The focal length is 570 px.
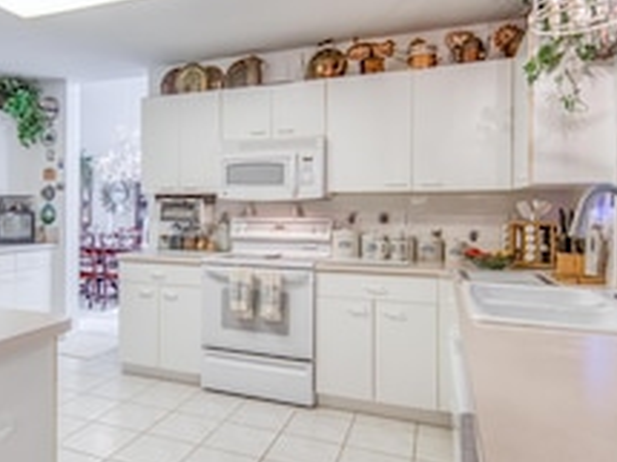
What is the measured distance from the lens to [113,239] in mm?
7089

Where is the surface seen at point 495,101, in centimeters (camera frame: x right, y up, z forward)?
(94, 71, 330)

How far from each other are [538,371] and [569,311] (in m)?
1.08

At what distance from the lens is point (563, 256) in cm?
295

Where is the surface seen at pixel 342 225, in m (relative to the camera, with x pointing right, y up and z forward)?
(0.15, 0.05, 3.84)

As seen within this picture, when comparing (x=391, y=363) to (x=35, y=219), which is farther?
(x=35, y=219)

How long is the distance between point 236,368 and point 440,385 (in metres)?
1.12

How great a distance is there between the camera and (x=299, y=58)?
12.6ft

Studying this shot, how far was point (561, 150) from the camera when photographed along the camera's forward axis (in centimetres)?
287

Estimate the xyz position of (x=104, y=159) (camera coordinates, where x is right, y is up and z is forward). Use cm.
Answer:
(-299, 103, 758)

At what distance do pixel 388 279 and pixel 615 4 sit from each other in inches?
72.0

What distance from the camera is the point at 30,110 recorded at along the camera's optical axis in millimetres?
4366

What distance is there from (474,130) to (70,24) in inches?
94.7

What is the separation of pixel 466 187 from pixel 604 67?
2.94ft

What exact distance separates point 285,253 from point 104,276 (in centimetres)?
326

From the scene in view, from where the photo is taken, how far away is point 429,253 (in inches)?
145

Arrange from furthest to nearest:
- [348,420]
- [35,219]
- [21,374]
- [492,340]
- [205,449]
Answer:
[35,219]
[348,420]
[205,449]
[492,340]
[21,374]

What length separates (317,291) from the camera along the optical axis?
131 inches

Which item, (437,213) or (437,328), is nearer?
(437,328)

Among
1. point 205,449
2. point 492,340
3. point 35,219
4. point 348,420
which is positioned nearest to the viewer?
point 492,340

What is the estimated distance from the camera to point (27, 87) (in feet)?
14.6

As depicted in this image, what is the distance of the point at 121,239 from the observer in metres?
7.06

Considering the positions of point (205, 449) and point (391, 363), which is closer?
point (205, 449)
